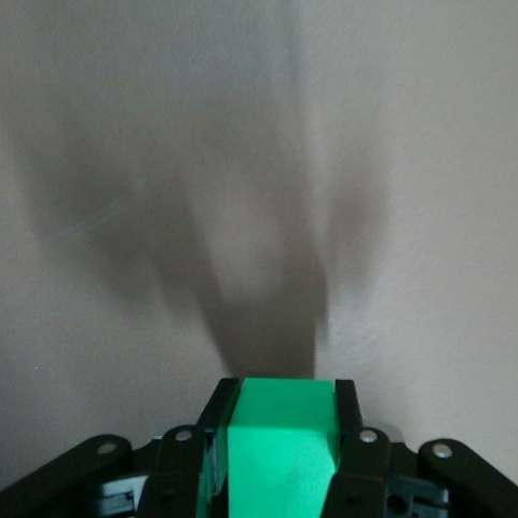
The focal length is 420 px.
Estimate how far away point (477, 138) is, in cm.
16.7
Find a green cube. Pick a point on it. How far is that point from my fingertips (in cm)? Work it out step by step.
Where the fingertips would meet: at (286, 421), depth ≈ 16.4 cm
Green cube: at (284, 421), depth ≈ 12.3 cm
Ahead = object depth − fingertip depth = 12.3 − 16.4 = -4.1 cm
Right of the fingertips ≈ 0.2 cm
Down from the fingertips ≈ -1.6 cm
Distance = √(ahead² + right² + down²) = √((-4.1)² + 0.2² + (-1.6)²) = 4.4 cm
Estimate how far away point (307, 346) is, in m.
0.194
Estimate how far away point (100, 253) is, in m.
0.175
